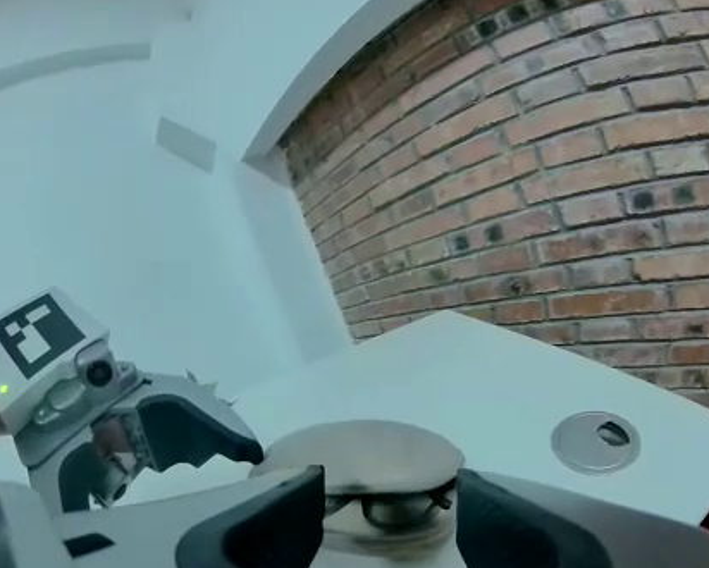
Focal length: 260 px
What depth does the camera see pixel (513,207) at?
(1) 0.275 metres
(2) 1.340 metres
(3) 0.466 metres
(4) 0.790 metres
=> (3) 0.466 metres
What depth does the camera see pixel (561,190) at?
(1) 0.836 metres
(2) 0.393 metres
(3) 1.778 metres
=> (2) 0.393 metres
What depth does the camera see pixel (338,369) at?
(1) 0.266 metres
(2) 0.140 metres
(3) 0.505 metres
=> (3) 0.505 metres
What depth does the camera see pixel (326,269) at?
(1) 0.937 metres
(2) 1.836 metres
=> (1) 0.937 metres
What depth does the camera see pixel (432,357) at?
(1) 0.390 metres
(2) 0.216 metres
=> (1) 0.390 metres
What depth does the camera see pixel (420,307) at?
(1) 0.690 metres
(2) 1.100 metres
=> (1) 0.690 metres
